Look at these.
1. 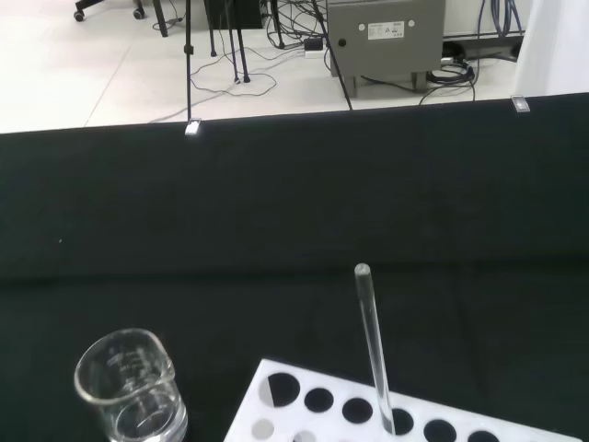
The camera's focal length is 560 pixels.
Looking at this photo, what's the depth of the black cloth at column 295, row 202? About 28.3 inches.
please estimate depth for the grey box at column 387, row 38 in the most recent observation About 86.2 inches.
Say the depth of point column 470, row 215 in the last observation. About 26.3 inches.
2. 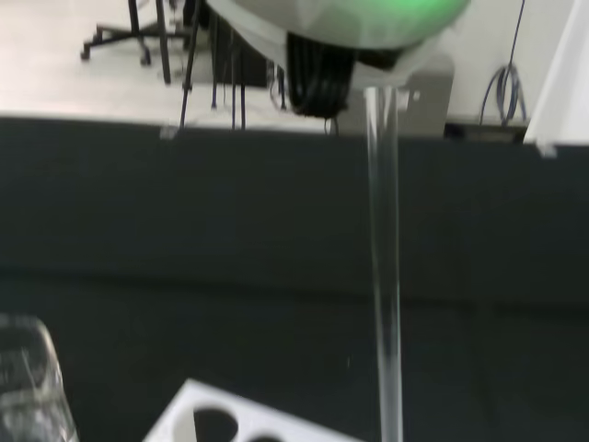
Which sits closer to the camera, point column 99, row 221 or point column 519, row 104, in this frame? Point column 99, row 221.
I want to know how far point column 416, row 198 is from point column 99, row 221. About 13.3 inches.
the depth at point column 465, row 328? About 17.9 inches.
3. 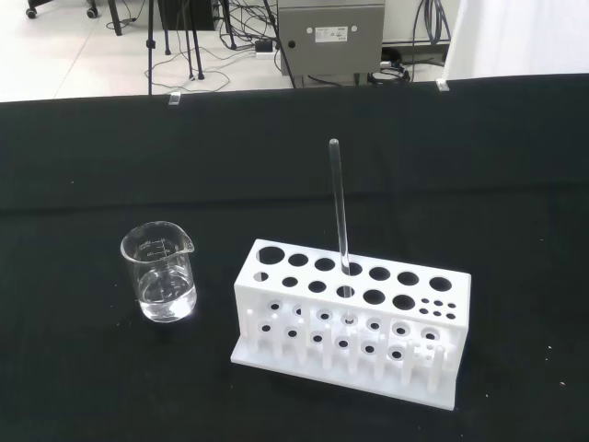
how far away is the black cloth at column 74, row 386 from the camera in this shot About 22.9 inches.
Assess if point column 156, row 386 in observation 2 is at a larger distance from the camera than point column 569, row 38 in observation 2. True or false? False.
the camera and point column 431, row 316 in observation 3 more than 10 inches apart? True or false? True.
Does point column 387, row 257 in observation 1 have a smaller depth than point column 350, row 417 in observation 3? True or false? False.
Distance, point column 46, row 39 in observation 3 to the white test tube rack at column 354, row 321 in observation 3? About 123.5 inches.
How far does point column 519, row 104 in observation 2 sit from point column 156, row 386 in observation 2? About 89.0 inches.
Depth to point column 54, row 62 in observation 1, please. About 114.6 inches.
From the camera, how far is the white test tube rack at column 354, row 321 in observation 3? About 22.0 inches.
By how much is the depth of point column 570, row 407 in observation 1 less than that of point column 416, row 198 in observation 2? 5.8 inches.
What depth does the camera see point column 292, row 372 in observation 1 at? About 16.8 inches.
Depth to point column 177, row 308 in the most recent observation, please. About 24.8 inches.
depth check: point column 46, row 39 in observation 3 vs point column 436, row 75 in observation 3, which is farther Point column 46, row 39 in observation 3.
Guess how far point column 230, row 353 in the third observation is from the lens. About 23.9 inches.
